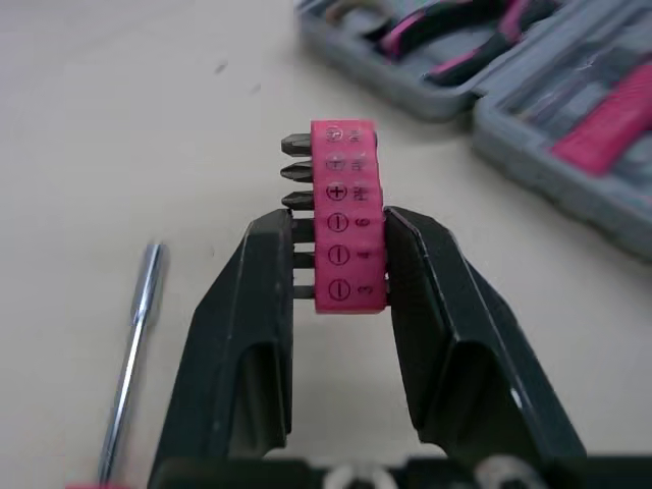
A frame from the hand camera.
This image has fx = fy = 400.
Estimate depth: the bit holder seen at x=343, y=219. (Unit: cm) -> 9.3
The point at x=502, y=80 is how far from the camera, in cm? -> 20.2
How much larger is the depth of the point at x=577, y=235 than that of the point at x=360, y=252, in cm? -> 7.2
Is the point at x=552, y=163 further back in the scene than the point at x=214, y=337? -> Yes
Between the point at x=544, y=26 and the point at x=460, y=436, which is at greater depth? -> point at x=544, y=26
